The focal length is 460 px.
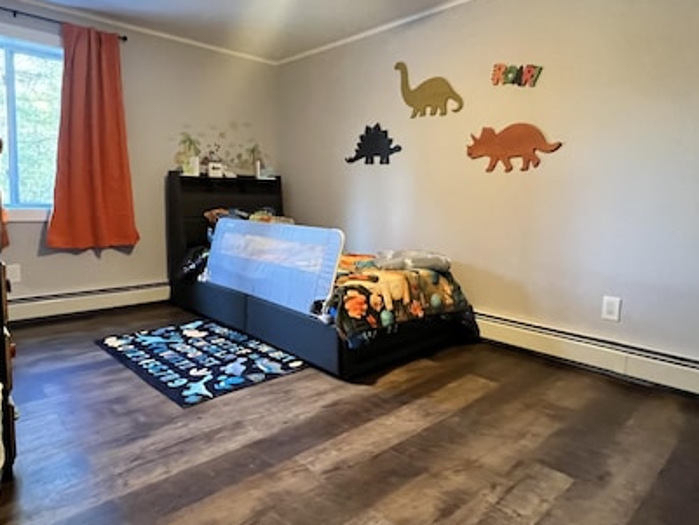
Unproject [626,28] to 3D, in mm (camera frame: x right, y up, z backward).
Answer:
(1438, 1228, -2464)

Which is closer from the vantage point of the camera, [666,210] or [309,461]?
[309,461]

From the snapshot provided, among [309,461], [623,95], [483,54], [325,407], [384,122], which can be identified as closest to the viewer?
[309,461]

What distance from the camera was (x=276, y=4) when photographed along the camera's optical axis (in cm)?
314

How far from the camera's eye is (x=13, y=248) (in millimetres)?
3128

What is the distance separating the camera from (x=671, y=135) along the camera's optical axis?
2373 millimetres

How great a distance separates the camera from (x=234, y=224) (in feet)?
11.0

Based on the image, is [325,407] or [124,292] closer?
[325,407]

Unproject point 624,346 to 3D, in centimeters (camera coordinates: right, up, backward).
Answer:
(147, -44, -261)

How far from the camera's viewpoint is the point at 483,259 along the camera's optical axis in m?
3.14

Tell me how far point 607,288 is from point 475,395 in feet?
3.31

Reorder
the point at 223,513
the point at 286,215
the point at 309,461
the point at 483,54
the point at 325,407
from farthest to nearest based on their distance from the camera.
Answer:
the point at 286,215 → the point at 483,54 → the point at 325,407 → the point at 309,461 → the point at 223,513

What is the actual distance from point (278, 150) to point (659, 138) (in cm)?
321

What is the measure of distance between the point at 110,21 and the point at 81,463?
10.7 ft

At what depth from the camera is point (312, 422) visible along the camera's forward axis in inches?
77.4

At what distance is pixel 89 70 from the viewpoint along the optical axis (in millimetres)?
3259

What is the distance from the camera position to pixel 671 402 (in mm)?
2344

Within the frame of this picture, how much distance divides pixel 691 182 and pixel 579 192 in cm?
50

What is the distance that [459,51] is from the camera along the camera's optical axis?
10.3 ft

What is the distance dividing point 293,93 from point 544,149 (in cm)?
252

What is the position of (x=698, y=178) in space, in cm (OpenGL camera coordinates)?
(166, 41, -232)

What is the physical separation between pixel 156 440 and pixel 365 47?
324 centimetres

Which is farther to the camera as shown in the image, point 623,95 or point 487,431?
point 623,95
